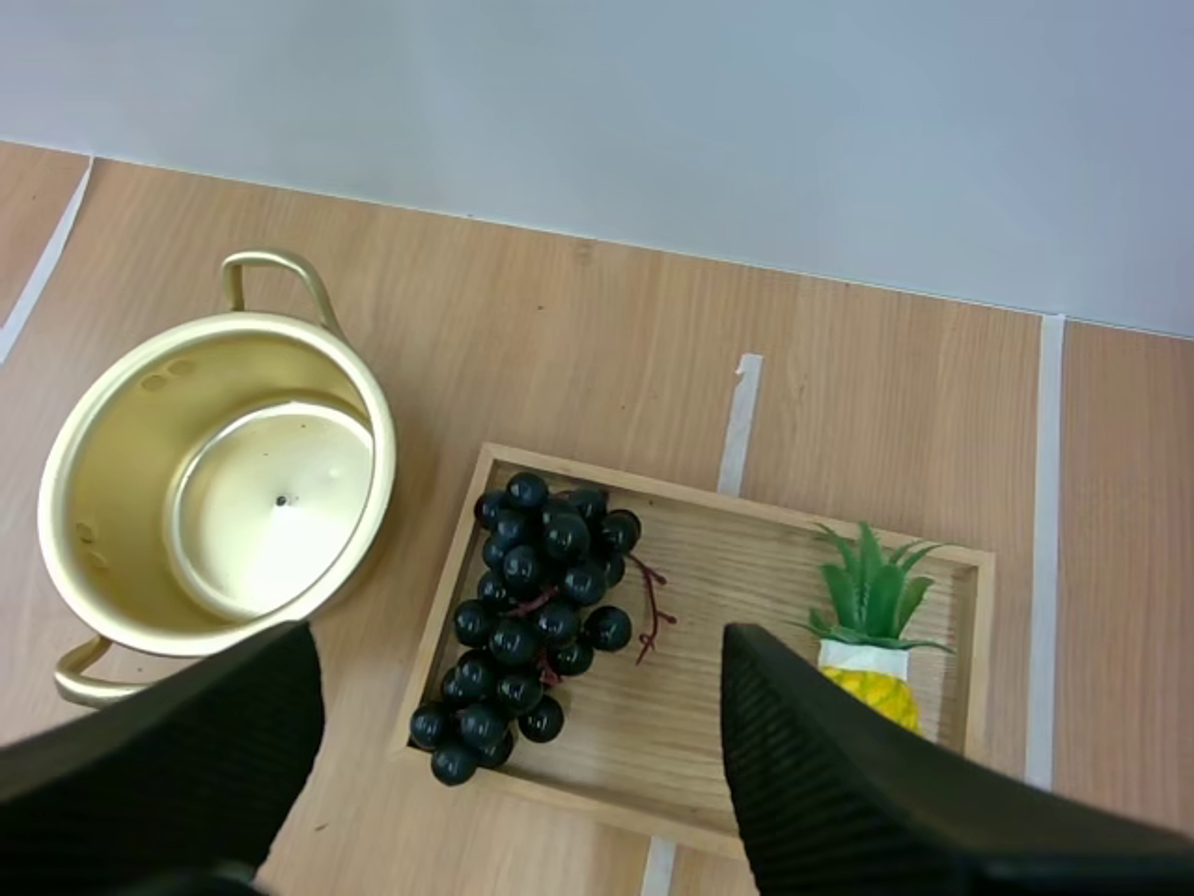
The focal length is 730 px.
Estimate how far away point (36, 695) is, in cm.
37.2
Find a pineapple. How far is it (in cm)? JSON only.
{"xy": [864, 654], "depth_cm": 30.4}
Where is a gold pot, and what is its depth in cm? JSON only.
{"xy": [217, 480], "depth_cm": 40.1}
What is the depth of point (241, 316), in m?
0.357
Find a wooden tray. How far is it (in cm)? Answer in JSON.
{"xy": [631, 764], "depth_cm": 34.0}
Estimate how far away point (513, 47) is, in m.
0.320
